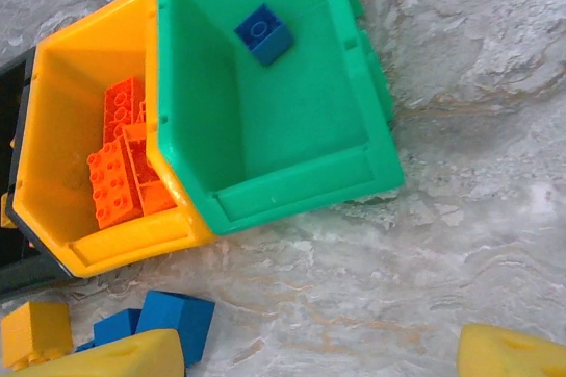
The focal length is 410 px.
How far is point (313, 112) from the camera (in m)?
0.28
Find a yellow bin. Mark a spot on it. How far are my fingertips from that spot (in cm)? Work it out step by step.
Where the fingertips would meet: pixel (320, 347), depth ≈ 9.3 cm
Yellow bin: pixel (57, 89), depth ≈ 30.8 cm
Ahead = object depth − fingertip depth = 30.8 − 9.3 = 21.5 cm
Right of the fingertips ≈ -19.8 cm
Down from the fingertips ≈ -11.5 cm
Distance = √(ahead² + right² + down²) = √(21.5² + (-19.8)² + (-11.5)²) = 31.4 cm
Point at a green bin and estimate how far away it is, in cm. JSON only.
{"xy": [294, 120], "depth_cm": 28.8}
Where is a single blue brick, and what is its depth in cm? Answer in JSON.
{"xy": [263, 30], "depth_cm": 30.5}
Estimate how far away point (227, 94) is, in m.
0.30
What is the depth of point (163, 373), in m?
0.09
